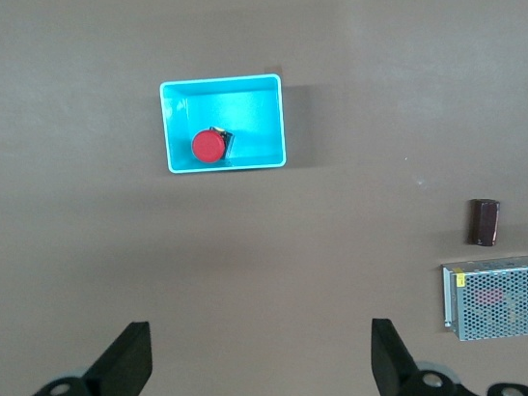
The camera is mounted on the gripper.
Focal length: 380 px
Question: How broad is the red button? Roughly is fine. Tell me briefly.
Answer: I'd estimate 4 centimetres.

